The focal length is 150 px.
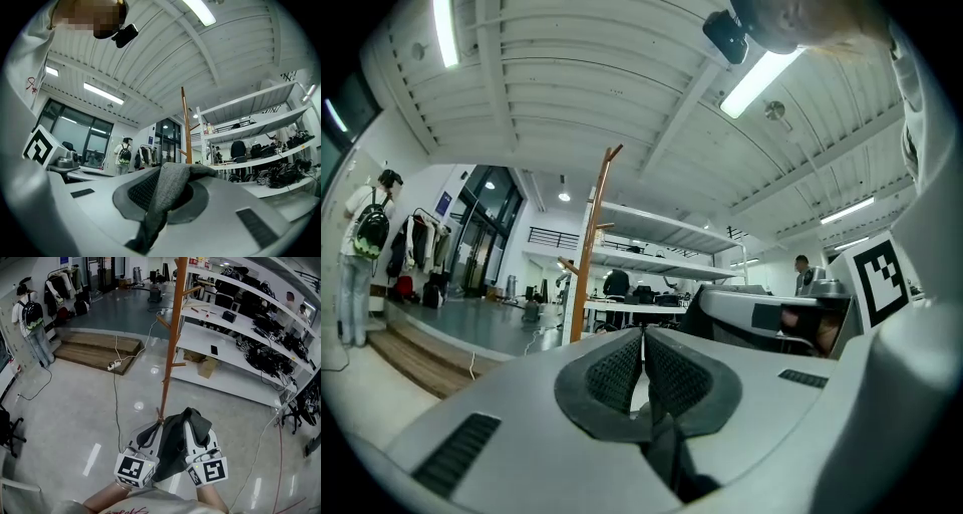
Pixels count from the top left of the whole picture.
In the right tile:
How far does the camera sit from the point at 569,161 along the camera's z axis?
170.8cm

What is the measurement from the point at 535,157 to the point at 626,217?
1.55 m

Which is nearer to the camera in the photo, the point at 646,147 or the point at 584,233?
the point at 584,233

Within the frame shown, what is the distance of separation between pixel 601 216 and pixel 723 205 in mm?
2429

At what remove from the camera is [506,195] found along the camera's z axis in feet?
13.65

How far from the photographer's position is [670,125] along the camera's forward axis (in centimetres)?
127.0

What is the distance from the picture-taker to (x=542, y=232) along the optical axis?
5987mm

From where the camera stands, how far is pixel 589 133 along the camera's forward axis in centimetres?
150.1

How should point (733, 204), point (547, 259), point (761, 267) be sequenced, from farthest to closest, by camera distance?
point (547, 259), point (761, 267), point (733, 204)

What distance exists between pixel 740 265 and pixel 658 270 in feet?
14.43

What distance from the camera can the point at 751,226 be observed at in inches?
123.25

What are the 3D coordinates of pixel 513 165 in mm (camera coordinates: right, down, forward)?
(-1795, -1265, 1558)

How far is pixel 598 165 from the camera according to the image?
1853 mm

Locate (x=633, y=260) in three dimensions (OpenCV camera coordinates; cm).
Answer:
(-7.7, 3.7, 130.8)

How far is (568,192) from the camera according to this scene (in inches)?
215.23

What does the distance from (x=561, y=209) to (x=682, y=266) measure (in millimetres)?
7095

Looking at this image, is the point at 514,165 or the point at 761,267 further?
the point at 761,267
